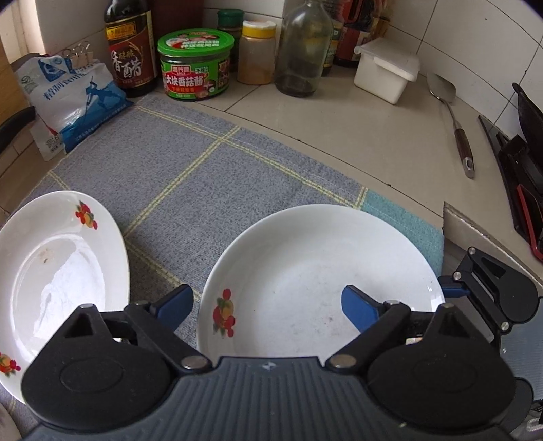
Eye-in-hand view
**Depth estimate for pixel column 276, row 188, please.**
Depth: 233 mm.

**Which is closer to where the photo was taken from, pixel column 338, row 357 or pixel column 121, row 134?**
Pixel column 338, row 357, I think.

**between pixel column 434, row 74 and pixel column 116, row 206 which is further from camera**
Pixel column 434, row 74 is the more distant one.

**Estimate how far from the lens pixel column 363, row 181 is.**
Close to 257 mm.

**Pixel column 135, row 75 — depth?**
Somewhere near 271 mm.

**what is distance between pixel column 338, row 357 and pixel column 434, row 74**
Close to 722 mm.

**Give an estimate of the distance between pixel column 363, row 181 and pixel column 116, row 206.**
My estimate is 251 mm.

